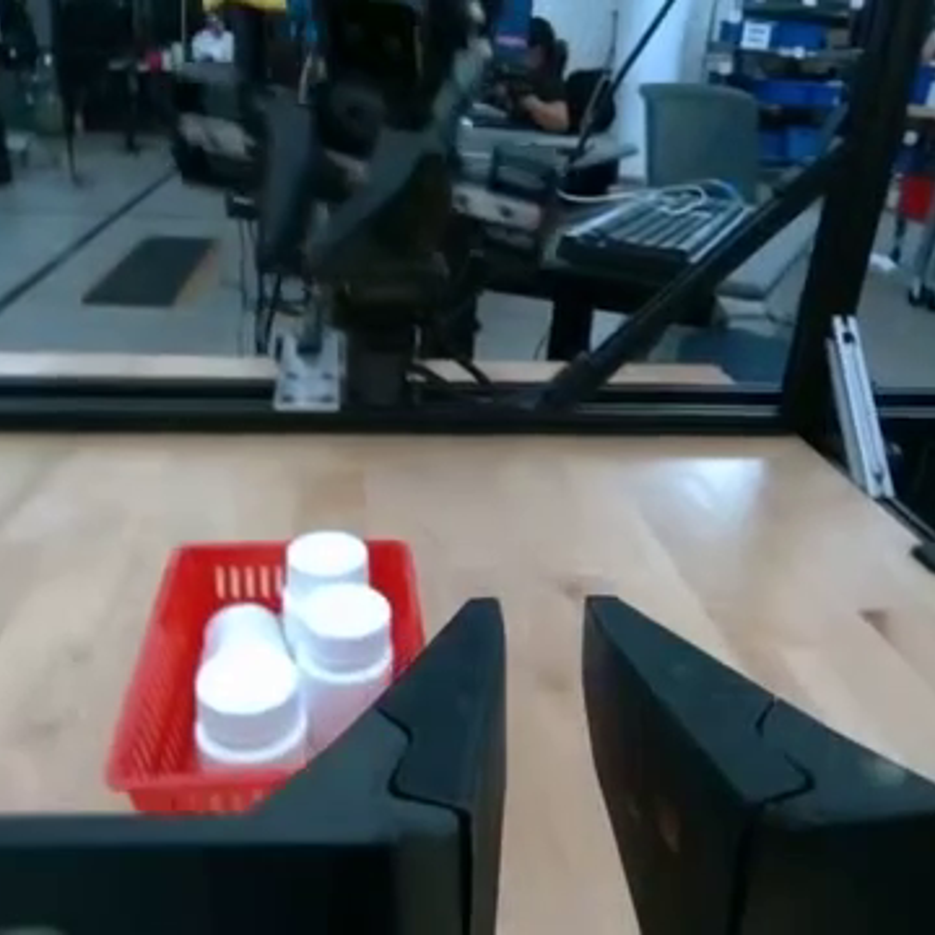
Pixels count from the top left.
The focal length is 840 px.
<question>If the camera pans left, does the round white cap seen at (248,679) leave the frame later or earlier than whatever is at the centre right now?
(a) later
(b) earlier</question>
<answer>a</answer>
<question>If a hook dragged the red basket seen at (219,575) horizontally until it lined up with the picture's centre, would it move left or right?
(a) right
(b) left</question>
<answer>a</answer>
